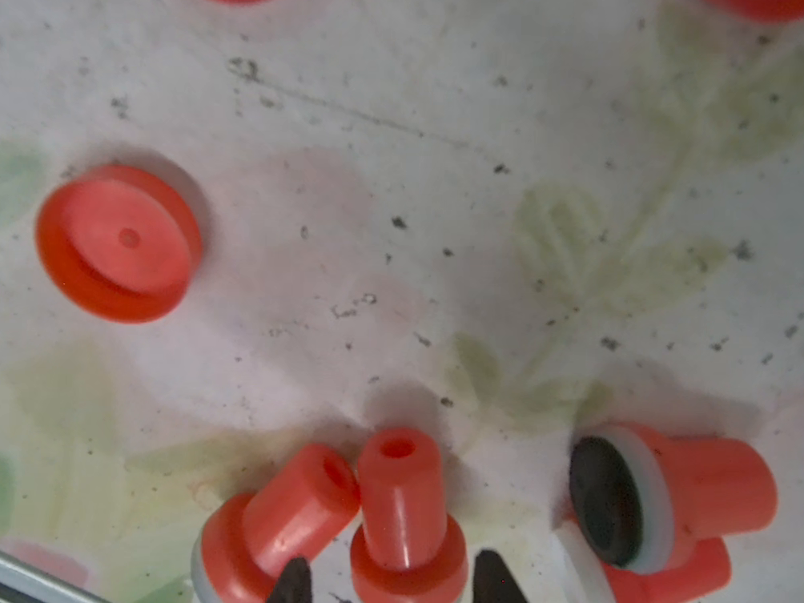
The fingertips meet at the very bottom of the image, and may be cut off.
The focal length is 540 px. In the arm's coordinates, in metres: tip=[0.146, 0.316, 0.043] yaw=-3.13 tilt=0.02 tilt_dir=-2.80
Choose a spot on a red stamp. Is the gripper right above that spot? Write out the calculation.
Red stamp: at (401, 525)
Spot straight below the gripper: (388, 518)
Gap right in the image ≈ 0.003 m
Gap up in the image ≈ -0.001 m
Image right, in the arm's axes = (cos(yaw), sin(yaw)) = (cos(-3.13), sin(-3.13)) = (-1.000, -0.012)
Image up, in the arm's axes = (-sin(yaw), cos(yaw)) = (0.012, -1.000)
Move = gap right · image right + gap up · image up = 0.003 · (-1.000, -0.012) + (-0.001) · (0.012, -1.000) = (-0.003, 0.001) m
Target = tip + move = (0.146, 0.316) + (-0.003, 0.001) = (0.143, 0.317) m
Distance to move = √((-0.003)² + 0.001²) = 0.003 m
Lined up (within 0.02 m)? 0.003 < 0.02, so yes
